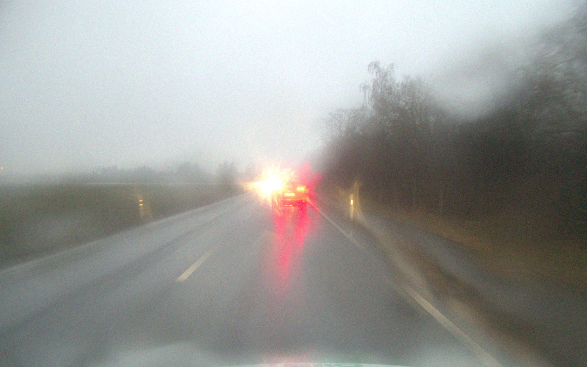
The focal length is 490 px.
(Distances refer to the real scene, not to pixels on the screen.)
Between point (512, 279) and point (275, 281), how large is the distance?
4.54 meters

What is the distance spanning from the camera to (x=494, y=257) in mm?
12410

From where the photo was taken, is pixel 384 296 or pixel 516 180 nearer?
pixel 384 296

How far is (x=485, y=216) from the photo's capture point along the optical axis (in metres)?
21.3

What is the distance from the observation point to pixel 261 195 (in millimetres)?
23755

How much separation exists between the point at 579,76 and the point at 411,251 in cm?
713

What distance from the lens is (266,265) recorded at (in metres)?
8.95

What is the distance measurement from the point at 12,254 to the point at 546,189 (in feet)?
48.9

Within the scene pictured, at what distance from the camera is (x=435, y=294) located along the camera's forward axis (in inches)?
265

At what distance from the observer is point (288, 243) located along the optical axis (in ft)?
77.7

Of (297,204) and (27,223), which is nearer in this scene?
(297,204)

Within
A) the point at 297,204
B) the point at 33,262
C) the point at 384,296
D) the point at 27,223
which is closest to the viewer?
the point at 384,296

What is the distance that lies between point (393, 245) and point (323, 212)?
40.6ft

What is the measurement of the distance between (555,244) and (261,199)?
13.4 m

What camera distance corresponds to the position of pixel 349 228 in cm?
1717

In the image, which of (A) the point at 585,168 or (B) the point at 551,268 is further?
(A) the point at 585,168

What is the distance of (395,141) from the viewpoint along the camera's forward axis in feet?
99.6

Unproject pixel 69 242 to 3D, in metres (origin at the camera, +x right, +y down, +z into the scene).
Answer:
(-6.39, 1.65, 13.79)

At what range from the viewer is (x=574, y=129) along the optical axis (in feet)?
42.6

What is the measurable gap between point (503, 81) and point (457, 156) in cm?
329

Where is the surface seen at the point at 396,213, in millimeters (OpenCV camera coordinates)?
(5426, 1729, 27320)

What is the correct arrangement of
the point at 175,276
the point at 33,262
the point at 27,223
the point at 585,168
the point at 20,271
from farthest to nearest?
1. the point at 27,223
2. the point at 585,168
3. the point at 33,262
4. the point at 20,271
5. the point at 175,276

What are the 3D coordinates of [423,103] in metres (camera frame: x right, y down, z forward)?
(7.41, -4.34, 29.25)
